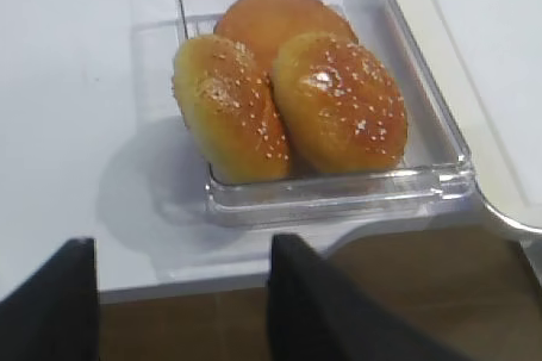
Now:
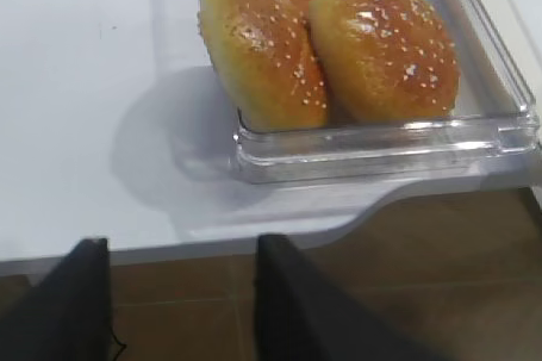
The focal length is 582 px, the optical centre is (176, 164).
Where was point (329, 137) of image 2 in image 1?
[290, 187]
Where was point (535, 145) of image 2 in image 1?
[473, 190]
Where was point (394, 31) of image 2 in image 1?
[347, 90]
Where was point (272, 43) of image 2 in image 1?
[237, 104]
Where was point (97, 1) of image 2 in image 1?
[81, 55]
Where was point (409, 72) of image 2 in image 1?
[360, 126]
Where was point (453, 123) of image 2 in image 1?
[400, 172]
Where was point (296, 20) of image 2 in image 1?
[259, 81]
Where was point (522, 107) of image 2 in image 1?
[460, 158]
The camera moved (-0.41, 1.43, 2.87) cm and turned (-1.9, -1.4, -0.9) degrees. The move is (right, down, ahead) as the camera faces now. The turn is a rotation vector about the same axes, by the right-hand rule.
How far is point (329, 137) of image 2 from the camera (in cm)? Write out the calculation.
Same point in image 1: (290, 187)
Lens distortion: small
With the camera's turn undone = (290, 187) rotated by (1.9, 1.4, 0.9) degrees = (305, 170)
Shift in y = 170 - 137 = 33 px
Pixels from centre = 170 - 164 = 6 px
Depth = (focal length · move down - pixels from centre · move ahead) / shift = (582 · 1.43 - 6 · 2.87) / 33 = (832.26 - 17.22) / 33 = 815.04 / 33 = 24.7 cm
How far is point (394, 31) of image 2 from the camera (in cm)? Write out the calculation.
Same point in image 1: (347, 90)
Lens distortion: small
With the camera's turn undone = (347, 90) rotated by (1.9, 1.4, 0.9) degrees = (365, 73)
Shift in y = 73 - 31 = 42 px
Pixels from centre = 73 - 164 = -91 px
Depth = (focal length · move down - pixels from centre · move ahead) / shift = (582 · 1.43 - (-91) · 2.87) / 42 = (832.26 - (-261.17)) / 42 = 1093.43 / 42 = 26.0 cm
